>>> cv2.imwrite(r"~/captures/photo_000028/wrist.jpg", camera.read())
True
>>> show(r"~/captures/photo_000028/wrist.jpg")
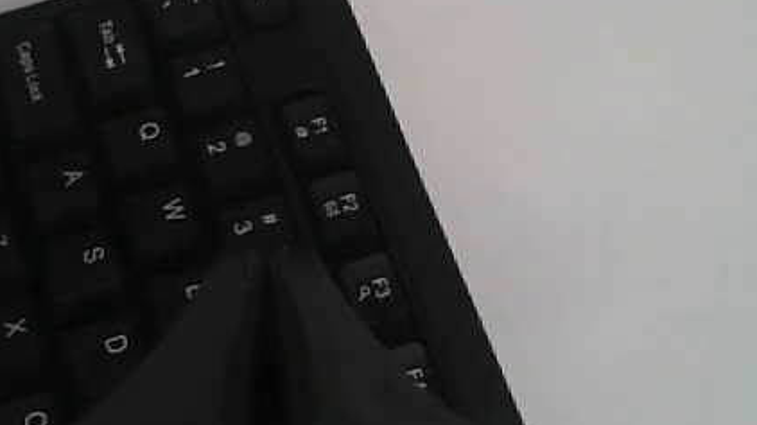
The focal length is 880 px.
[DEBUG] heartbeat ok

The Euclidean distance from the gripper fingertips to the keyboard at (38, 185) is 0.092 m.
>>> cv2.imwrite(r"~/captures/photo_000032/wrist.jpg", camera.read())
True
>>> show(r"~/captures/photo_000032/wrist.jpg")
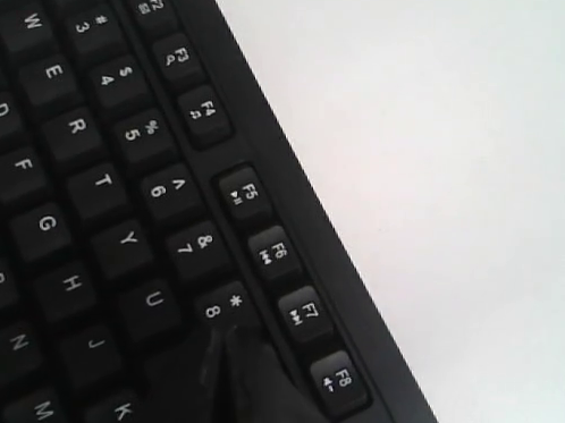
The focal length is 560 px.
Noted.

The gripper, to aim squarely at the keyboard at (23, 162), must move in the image up.
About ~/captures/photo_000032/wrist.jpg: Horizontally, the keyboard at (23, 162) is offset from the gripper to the left.
